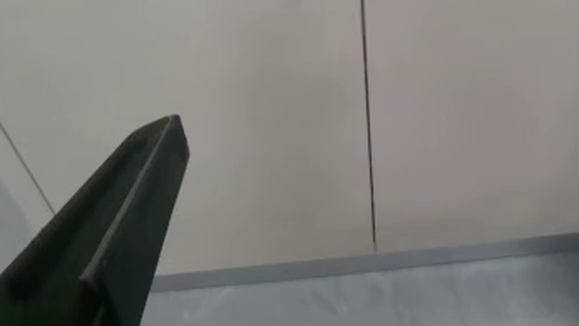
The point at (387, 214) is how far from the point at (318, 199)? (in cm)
about 10.0cm
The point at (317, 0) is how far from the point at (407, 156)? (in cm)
about 23.7cm
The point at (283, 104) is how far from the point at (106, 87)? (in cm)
about 18.7cm
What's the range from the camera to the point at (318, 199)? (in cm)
about 72.0cm
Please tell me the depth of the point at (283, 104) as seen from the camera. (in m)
about 0.610m
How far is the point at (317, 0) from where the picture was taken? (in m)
about 0.522m
